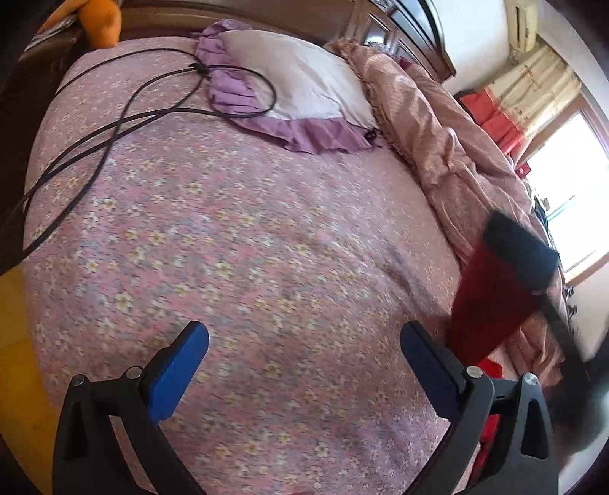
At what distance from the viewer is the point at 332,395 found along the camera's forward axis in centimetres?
14.2

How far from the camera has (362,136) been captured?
0.39 m

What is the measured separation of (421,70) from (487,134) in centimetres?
39.2

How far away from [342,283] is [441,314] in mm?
178

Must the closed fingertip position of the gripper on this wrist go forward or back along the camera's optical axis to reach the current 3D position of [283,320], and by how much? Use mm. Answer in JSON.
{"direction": "forward", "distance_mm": 21}

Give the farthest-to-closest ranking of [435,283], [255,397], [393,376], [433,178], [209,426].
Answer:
[433,178] > [435,283] > [393,376] > [255,397] > [209,426]

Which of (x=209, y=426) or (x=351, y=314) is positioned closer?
(x=209, y=426)

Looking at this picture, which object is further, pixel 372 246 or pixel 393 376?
pixel 372 246

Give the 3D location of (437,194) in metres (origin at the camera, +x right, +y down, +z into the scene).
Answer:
(0.270, -0.125, 0.415)

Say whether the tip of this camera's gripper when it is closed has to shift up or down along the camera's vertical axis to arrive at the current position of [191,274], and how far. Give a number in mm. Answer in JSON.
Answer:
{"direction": "up", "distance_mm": 23}

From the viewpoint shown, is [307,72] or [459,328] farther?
[307,72]

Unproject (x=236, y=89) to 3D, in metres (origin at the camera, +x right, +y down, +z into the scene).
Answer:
(-0.090, -0.219, 0.243)

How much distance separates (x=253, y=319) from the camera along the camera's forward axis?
0.462 feet

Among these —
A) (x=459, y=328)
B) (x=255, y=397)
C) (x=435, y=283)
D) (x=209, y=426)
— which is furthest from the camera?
(x=435, y=283)

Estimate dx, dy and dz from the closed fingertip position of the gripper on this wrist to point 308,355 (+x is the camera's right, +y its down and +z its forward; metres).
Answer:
(0.002, 0.033, 0.018)

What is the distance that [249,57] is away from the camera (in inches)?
11.10

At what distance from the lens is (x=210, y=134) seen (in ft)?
0.63

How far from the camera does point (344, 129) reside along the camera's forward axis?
333 millimetres

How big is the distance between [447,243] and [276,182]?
0.35 m

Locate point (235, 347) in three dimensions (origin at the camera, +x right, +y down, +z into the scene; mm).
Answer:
(-41, 54, 127)

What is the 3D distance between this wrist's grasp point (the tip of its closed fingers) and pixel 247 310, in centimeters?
3.7

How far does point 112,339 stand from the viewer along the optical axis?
8.9cm

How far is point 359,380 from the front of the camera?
0.523ft

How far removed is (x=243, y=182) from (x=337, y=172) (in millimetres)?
139

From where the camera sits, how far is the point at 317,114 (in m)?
0.31

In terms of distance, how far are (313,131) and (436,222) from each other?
0.29 meters

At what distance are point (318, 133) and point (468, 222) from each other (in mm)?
315
